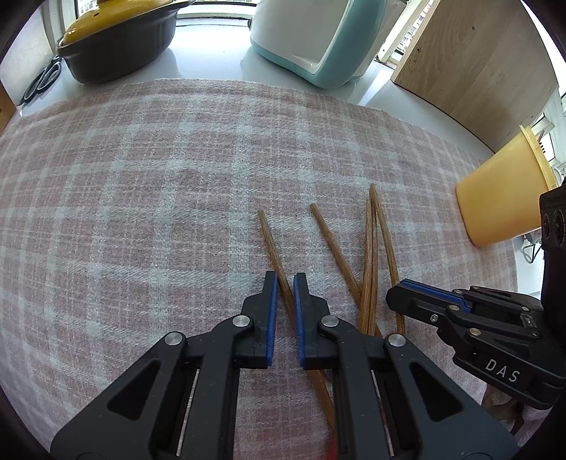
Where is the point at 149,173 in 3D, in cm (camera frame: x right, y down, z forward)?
(-9.5, -3.5, 12.9)

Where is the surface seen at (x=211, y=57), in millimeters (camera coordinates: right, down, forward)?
(-86, -197, 193)

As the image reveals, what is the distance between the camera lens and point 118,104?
13.8 cm

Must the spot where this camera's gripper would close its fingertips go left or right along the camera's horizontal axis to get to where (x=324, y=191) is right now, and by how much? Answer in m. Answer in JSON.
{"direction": "right", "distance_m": 0.031}

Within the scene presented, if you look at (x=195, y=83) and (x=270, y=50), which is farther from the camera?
(x=270, y=50)

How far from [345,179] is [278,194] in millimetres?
59

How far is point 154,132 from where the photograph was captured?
140mm

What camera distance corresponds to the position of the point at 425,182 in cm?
20.2

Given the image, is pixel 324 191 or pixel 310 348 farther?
pixel 324 191

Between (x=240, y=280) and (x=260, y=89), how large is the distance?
175 millimetres

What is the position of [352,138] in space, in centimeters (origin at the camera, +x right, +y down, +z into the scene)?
(6.5, -8.1, 19.0)

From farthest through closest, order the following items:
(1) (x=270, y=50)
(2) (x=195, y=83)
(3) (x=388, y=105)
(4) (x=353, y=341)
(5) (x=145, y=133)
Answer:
(3) (x=388, y=105) → (1) (x=270, y=50) → (2) (x=195, y=83) → (5) (x=145, y=133) → (4) (x=353, y=341)

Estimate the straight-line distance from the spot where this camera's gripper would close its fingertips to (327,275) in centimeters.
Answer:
3.0

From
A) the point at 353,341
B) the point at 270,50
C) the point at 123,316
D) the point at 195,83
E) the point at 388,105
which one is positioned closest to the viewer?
the point at 353,341

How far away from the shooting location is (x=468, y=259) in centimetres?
18.8

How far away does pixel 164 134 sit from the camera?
14.2 centimetres

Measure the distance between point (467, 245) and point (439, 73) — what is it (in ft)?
1.020

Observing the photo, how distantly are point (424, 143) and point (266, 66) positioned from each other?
222mm

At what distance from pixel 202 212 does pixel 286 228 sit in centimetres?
5.5

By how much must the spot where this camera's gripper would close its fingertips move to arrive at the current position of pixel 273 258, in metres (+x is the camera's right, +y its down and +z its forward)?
(-0.006, -0.013, 0.002)

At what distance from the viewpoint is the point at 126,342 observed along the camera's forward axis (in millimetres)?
91

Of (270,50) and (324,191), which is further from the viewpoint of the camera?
(270,50)

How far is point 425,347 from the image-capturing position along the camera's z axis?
137mm

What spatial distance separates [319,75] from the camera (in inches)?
6.77

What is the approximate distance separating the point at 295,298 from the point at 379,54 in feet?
1.539

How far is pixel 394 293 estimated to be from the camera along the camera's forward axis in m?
0.126

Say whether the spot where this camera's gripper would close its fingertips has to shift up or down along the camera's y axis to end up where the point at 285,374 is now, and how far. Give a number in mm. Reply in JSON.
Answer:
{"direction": "down", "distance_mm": 58}
